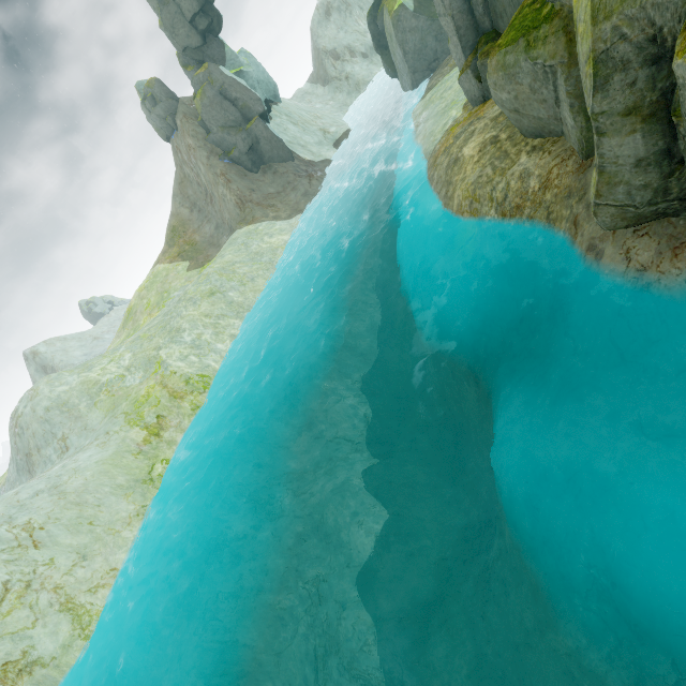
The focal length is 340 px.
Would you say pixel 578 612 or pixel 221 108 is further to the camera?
pixel 221 108

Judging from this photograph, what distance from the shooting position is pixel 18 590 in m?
15.4

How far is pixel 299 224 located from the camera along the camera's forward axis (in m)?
32.1

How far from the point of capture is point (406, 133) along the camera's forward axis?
948 inches

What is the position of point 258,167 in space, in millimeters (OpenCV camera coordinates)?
(-8931, -18601, 36406)

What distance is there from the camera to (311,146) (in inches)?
1576

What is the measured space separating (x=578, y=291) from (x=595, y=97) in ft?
14.0

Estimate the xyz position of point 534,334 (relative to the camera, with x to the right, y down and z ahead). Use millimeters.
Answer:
(5622, -236, 10078)

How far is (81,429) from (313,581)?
61.7 feet

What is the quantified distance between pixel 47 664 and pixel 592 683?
64.1ft

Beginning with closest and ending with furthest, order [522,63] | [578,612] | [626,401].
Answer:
[626,401], [578,612], [522,63]

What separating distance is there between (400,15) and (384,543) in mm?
34906

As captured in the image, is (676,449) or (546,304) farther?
(546,304)

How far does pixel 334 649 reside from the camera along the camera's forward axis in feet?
41.7

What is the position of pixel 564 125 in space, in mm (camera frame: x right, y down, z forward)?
(5500, -5394, 8523)

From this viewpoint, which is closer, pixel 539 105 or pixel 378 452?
pixel 539 105

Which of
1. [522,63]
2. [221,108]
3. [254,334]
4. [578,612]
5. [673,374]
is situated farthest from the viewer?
[221,108]

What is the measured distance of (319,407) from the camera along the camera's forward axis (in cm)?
2061

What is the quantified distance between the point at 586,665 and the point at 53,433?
29.6m

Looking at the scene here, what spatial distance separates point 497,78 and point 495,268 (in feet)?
17.2

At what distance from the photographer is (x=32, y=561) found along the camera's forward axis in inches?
632

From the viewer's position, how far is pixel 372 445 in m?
19.3

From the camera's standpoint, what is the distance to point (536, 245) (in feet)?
31.8
